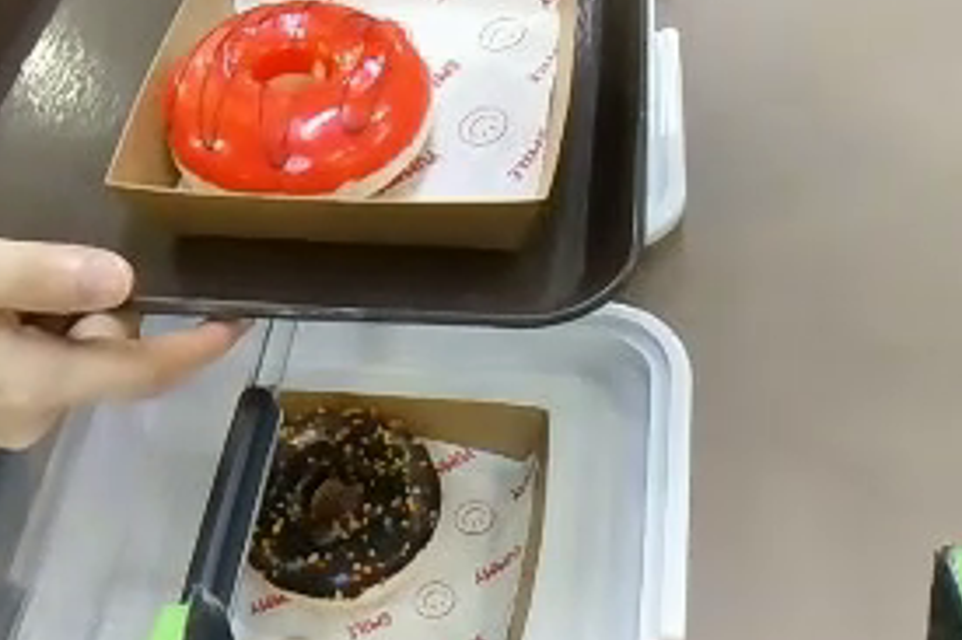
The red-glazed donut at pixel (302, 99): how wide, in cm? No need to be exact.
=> Just about 9 cm.
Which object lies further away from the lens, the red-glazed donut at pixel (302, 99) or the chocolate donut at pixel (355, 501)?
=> The more distant is the chocolate donut.
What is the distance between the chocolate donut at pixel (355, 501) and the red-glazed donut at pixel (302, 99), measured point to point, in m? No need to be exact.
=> Estimated: 0.22 m.
